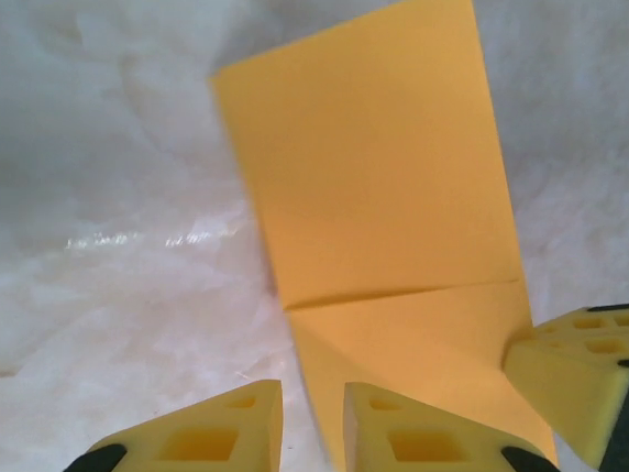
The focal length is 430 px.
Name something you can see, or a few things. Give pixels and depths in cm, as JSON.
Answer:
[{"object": "paper", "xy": [378, 196], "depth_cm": 15.7}]

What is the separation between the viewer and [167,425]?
0.070 m

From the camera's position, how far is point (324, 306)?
175 mm

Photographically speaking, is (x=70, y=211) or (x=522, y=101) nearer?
(x=70, y=211)

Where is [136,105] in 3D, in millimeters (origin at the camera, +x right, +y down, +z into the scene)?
(-64, -47, 155)

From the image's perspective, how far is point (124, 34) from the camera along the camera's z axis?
0.499 feet

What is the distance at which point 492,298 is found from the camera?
0.153 meters

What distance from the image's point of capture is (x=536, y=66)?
0.302 meters

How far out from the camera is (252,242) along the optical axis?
0.601 feet

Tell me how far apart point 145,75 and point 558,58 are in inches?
11.75

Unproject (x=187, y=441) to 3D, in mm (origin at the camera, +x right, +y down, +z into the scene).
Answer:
(-21, 34, 71)

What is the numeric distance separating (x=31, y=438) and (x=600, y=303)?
416 mm

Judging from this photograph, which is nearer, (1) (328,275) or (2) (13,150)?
(2) (13,150)

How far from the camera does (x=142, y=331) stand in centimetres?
15.9

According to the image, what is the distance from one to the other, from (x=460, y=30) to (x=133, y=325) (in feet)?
0.494

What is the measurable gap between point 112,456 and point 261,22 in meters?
0.171

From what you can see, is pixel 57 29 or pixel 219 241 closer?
pixel 57 29

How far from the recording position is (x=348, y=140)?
0.509ft
